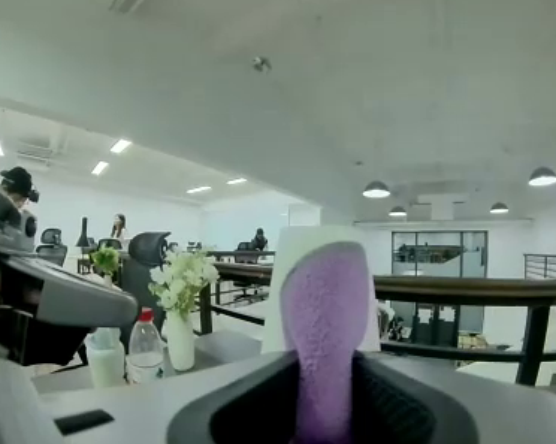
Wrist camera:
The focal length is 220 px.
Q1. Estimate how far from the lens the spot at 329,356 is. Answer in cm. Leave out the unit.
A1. 8.6

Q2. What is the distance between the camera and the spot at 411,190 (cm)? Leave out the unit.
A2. 523.6

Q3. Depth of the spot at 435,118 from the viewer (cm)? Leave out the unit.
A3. 299.1

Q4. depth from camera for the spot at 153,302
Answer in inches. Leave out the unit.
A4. 38.6

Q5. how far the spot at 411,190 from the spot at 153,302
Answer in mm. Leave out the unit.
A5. 6028

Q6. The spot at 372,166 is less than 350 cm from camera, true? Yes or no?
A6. No

